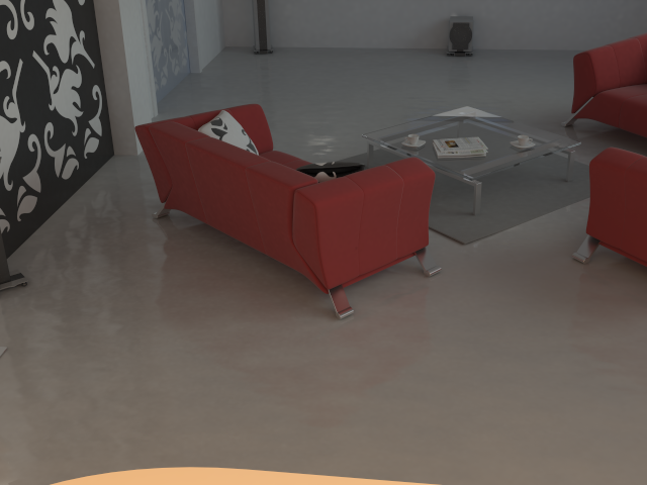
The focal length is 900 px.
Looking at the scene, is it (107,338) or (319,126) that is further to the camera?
(319,126)

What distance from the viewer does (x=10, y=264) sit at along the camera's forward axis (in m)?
5.58

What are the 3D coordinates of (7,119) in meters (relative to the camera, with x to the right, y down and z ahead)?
(-1.97, -0.76, 5.59)

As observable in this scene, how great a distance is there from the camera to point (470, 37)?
982cm

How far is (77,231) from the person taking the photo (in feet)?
19.7

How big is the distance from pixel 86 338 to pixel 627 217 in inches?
122

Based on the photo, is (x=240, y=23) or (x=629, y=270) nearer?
(x=629, y=270)

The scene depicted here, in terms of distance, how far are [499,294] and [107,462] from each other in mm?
2375

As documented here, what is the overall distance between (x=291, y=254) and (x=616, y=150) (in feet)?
6.46

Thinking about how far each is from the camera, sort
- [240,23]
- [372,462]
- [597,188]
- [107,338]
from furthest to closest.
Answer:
[240,23]
[597,188]
[107,338]
[372,462]

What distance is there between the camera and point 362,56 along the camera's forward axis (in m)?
10.0

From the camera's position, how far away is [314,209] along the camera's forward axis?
4.57m

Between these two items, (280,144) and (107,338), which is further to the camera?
(280,144)

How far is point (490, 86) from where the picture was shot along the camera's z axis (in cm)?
883

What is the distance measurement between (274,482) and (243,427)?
9.77ft

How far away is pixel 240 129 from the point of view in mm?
5905

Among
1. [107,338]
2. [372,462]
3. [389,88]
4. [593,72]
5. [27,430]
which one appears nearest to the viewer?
[372,462]

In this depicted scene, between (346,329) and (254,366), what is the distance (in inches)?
22.5

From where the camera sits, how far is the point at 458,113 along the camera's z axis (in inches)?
281

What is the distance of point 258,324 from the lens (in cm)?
485

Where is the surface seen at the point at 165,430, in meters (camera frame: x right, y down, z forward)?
(-0.71, 0.85, 4.03)

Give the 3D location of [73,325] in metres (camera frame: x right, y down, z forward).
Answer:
(-1.36, 0.45, 4.89)

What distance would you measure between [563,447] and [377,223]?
1.66 m
